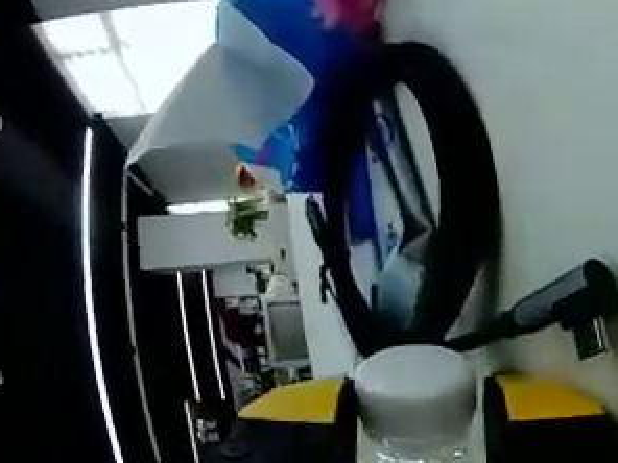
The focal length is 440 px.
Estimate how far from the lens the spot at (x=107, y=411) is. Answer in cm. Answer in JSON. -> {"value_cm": 383.4}
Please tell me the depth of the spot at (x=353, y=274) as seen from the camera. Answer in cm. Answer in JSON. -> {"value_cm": 22.7}
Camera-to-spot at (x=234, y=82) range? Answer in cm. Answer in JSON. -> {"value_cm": 22.0}
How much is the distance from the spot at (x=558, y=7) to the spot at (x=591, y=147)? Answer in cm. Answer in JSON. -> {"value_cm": 3.5}
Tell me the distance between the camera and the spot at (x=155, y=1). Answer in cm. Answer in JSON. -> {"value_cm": 316.1}
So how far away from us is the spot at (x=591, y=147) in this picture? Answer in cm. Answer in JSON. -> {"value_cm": 7.8}
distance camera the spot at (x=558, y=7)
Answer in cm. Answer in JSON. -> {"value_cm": 7.9}
